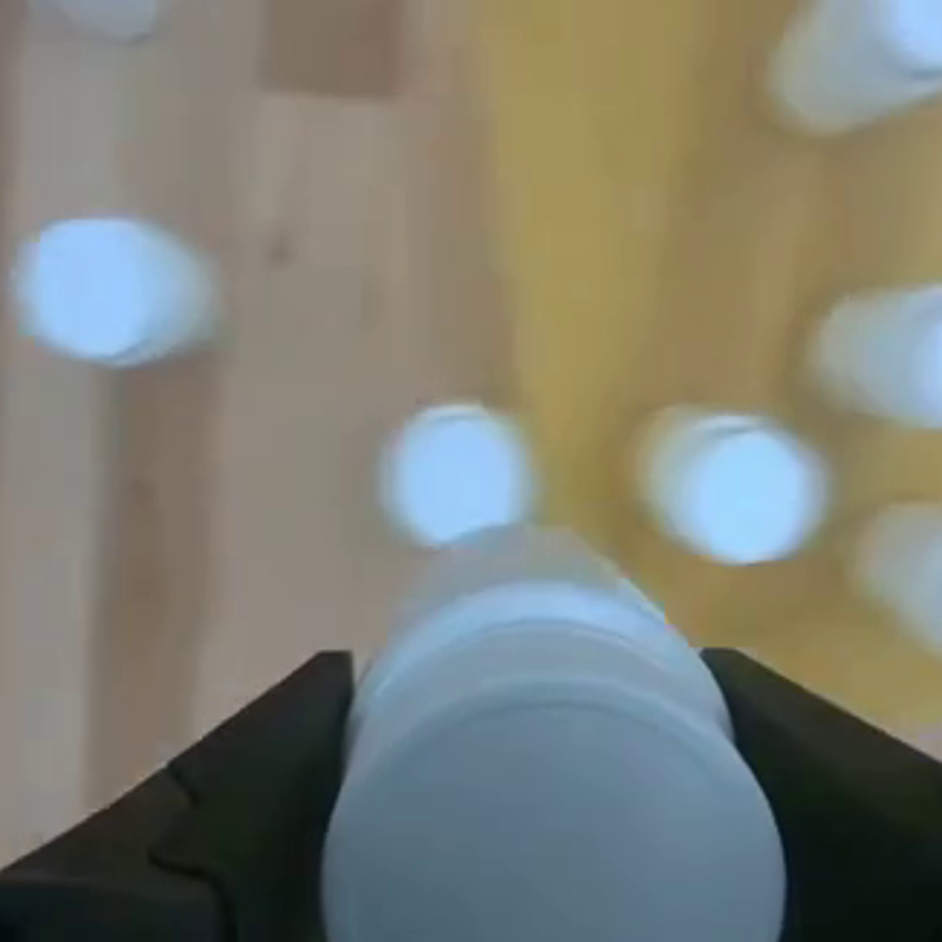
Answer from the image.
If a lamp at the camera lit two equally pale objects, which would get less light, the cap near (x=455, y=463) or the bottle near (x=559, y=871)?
The cap.

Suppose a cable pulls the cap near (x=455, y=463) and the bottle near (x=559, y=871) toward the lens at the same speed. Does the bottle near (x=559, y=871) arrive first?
Yes.

